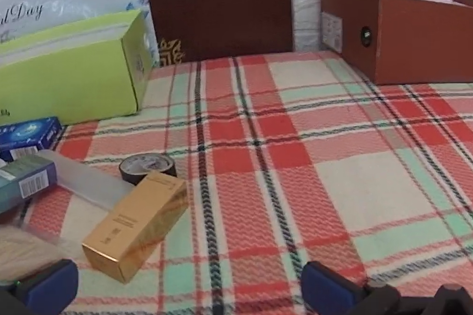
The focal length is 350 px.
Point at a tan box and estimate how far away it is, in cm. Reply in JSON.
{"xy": [125, 239], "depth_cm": 20.9}
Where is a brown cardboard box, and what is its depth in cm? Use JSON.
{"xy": [402, 33], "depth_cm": 31.8}
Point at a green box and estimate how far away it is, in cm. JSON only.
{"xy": [86, 69], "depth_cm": 34.2}
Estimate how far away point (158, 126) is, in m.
0.36
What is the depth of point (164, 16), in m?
0.47
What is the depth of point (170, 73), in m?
0.45
